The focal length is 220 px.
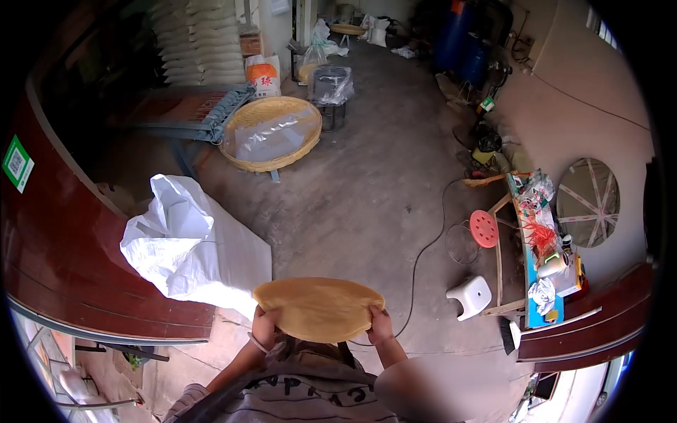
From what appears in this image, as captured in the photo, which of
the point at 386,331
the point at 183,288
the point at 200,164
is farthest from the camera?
the point at 200,164

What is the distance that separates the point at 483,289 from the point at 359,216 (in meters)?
1.104

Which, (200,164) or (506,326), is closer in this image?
(506,326)

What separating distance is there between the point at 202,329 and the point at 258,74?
2.303 m

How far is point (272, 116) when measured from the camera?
1618 millimetres

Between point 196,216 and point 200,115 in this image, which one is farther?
point 200,115

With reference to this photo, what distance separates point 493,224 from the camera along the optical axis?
4.386 ft

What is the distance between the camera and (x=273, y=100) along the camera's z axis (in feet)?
5.422

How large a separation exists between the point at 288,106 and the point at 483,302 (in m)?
2.180

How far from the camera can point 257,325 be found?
0.401m

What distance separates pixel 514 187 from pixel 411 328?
1.332 m

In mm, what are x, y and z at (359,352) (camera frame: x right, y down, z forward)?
(168, 804, 1063)

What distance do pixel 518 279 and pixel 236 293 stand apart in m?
2.631

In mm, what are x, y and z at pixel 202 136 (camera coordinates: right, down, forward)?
(-817, -493, 1152)

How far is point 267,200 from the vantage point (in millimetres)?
1656

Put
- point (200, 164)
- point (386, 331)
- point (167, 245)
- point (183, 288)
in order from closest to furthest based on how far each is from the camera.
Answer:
point (386, 331), point (167, 245), point (183, 288), point (200, 164)

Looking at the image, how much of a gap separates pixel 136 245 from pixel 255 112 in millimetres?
1514

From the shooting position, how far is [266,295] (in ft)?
1.649

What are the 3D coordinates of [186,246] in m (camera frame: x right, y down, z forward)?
(-0.407, 0.094, 0.514)

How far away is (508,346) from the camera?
3.797 feet

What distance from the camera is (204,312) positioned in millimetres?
1063

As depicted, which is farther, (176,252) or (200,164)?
(200,164)

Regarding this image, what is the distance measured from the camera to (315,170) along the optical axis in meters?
1.809
